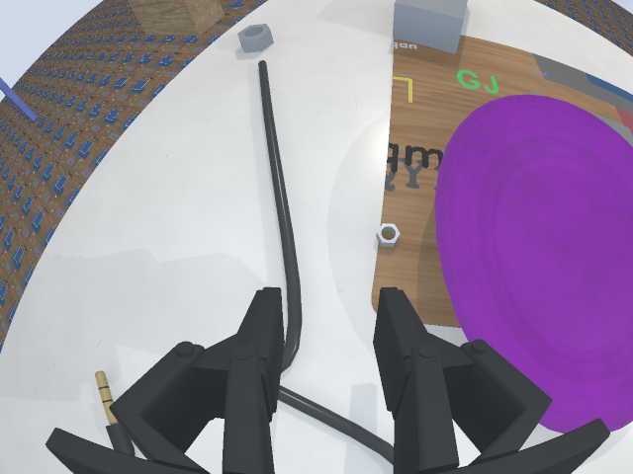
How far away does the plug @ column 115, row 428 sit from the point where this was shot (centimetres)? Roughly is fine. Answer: roughly 11 cm
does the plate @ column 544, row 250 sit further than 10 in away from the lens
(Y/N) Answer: N
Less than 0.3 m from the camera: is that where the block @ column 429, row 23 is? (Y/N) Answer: Y
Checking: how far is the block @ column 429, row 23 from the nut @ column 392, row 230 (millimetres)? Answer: roughly 168 mm
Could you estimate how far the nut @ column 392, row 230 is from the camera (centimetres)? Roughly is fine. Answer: roughly 14 cm
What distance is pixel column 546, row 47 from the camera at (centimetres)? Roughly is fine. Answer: roughly 20 cm
